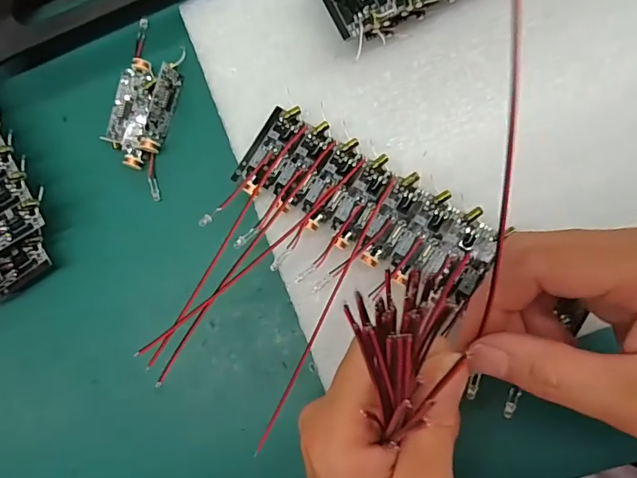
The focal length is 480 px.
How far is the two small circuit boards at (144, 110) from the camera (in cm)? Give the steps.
Endpoints: (183, 49), (154, 200)
Real span ≈ 7.9 cm
Span in pixels = sqrt((183 - 154)^2 + (200 - 49)^2) = 154 px
Depth = focal length * real span / span in pixels = 480 * 7.9 / 154 = 24.6 cm
